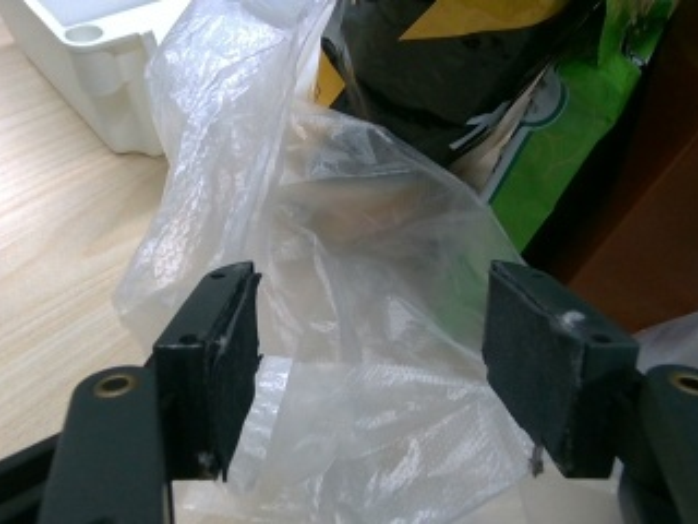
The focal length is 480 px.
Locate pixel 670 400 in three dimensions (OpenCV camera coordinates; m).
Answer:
(0.042, 0.018, 0.063)

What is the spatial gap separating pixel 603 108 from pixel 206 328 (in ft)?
0.369

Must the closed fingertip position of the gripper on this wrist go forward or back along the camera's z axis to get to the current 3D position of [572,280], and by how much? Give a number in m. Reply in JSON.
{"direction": "forward", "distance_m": 0.040}

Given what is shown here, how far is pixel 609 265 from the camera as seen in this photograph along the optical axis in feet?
0.476

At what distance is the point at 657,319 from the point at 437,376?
75 millimetres

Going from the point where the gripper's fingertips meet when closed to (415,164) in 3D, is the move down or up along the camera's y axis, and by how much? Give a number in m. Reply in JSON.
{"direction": "up", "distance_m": 0.038}

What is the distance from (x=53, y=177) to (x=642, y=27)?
27.1cm

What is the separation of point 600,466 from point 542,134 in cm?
8.9

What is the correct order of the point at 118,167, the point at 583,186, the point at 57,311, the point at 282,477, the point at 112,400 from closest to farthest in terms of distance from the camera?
1. the point at 112,400
2. the point at 583,186
3. the point at 282,477
4. the point at 57,311
5. the point at 118,167

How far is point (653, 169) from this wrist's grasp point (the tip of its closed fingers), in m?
0.079

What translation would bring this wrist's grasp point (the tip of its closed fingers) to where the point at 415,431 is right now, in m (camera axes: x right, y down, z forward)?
(0.019, 0.056, 0.064)

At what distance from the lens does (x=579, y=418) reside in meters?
0.073

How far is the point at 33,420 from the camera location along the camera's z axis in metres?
0.178

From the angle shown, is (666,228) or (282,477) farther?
(282,477)

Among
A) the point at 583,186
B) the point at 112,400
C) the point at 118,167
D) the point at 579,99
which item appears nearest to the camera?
the point at 112,400

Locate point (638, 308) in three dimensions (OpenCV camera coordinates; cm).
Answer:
(9.3, 1.5, 15.5)

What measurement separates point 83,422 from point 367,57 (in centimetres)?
11.8

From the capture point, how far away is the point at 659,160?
121mm

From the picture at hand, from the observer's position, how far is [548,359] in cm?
7.9

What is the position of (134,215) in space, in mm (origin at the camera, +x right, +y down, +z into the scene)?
(-113, -25, 243)

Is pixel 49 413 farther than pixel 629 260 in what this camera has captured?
Yes

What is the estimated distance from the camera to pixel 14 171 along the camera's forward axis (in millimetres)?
252

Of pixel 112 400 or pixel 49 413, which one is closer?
pixel 112 400

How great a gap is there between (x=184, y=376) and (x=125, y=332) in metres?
0.155

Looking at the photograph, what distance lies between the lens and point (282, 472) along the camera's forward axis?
0.172 meters

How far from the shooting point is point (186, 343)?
0.069 meters

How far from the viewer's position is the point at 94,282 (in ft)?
0.710
